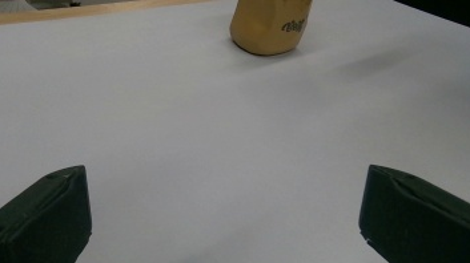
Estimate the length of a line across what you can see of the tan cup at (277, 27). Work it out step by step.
Physical size ≈ 7.9 cm
Edges: (231, 27), (304, 27)
Size in pixels = 304 - 231 = 73 px
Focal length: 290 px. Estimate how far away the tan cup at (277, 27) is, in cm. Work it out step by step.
Distance = focal length · physical size / size in pixels = 290 · 7.9 / 73 = 31.4 cm
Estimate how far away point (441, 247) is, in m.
0.064
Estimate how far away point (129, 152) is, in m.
0.196
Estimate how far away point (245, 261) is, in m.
0.148
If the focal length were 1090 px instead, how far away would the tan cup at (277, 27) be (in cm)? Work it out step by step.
Distance = focal length · physical size / size in pixels = 1090 · 7.9 / 73 = 118.0 cm
